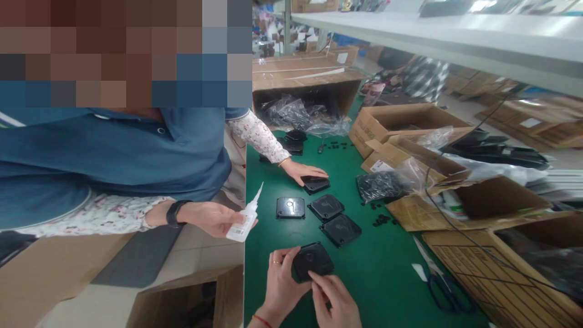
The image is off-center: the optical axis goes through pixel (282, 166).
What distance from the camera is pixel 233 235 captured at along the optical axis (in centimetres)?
24.8

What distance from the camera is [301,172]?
49.1 centimetres

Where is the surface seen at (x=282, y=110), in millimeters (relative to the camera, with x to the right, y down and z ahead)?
(1, -377, 739)

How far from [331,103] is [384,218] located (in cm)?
85.0

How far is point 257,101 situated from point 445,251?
3.540 feet

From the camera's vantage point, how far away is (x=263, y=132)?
0.437m

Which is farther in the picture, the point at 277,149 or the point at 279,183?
the point at 279,183

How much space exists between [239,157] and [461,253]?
1328 millimetres

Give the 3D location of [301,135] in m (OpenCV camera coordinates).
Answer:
(0.097, -0.206, 0.728)

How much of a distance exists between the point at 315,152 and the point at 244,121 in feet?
1.282

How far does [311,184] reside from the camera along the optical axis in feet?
1.683

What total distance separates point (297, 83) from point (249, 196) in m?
0.666

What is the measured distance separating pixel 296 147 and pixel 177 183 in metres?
0.471

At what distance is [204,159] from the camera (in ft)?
1.142

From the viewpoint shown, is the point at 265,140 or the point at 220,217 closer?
the point at 220,217

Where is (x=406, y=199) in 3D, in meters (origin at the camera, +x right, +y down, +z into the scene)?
(0.334, 0.120, 0.390)

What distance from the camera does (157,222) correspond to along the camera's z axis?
27.7cm

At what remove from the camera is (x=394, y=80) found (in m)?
1.119

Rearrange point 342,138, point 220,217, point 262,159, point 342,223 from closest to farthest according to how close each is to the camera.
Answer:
1. point 220,217
2. point 342,223
3. point 262,159
4. point 342,138

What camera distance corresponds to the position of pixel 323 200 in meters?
0.466

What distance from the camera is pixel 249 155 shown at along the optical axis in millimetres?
667

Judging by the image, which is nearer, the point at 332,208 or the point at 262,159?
the point at 332,208

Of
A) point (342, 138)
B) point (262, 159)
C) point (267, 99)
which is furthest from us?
point (267, 99)
